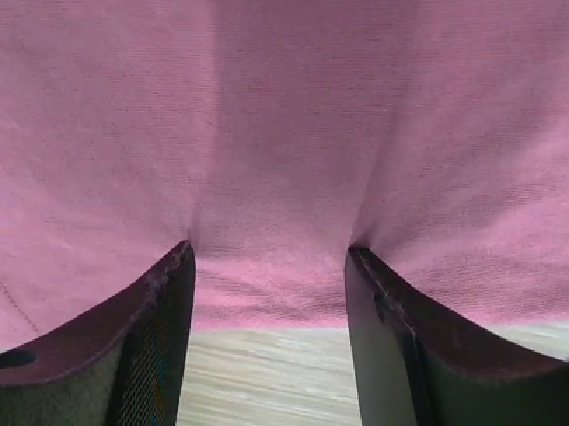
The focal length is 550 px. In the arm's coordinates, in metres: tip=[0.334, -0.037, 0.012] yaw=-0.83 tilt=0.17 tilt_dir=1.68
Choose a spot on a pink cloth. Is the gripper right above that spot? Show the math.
Pink cloth: at (451, 59)
Where the gripper would land: (276, 247)
Error right in the image ≈ 0.034 m
Error up in the image ≈ 0.064 m
Image right, in the arm's axes = (cos(yaw), sin(yaw)) = (cos(-0.83), sin(-0.83)) = (0.675, -0.738)
Image up, in the arm's axes = (-sin(yaw), cos(yaw)) = (0.738, 0.675)
Move = error right * image right + error up * image up = 0.034 * (0.675, -0.738) + 0.064 * (0.738, 0.675) = (0.070, 0.018) m
Target = tip + move = (0.334, -0.037) + (0.070, 0.018) = (0.404, -0.019) m
Length of the move = sqrt(0.070^2 + 0.018^2) = 0.072 m
Lined up (within 0.02 m)? 0.072 >= 0.02, so no
